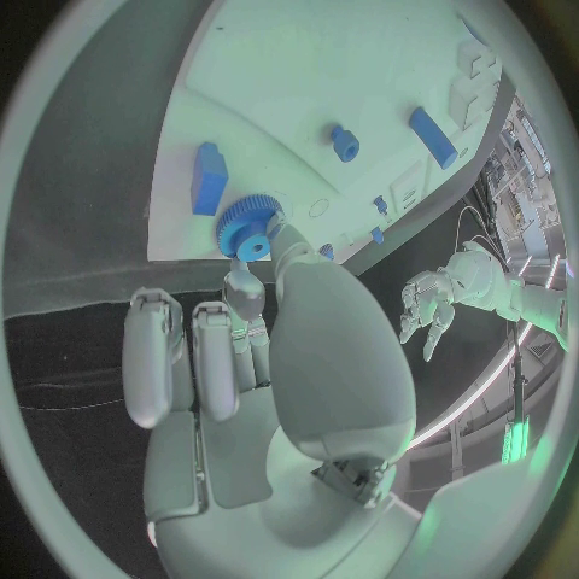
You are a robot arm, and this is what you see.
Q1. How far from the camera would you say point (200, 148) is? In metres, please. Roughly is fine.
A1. 0.06 metres

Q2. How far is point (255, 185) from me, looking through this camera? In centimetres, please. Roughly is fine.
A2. 10 centimetres

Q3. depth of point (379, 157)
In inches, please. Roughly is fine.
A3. 4 inches

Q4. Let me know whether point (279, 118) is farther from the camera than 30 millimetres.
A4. yes

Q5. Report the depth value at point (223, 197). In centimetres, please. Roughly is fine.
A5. 10 centimetres

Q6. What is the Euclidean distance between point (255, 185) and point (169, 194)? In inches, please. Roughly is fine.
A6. 2 inches

